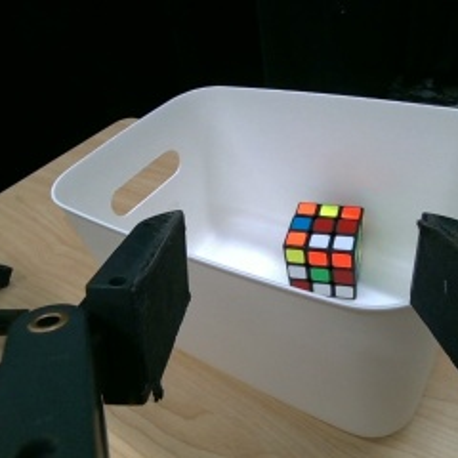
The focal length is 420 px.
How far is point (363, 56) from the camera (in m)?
1.718
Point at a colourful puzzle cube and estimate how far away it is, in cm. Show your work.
Position in the image: (321, 243)
Edges: (284, 246), (358, 253)
Size in pixels = √((358 − 284)² + (253 − 246)²) = 74 px
Real size ≈ 5.7 cm
Distance = focal length × real size / size in pixels = 420 × 5.7 / 74 = 32.4 cm
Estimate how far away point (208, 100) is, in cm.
37.4
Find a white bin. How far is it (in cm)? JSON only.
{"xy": [277, 147], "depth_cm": 37.1}
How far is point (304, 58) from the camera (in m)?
1.509
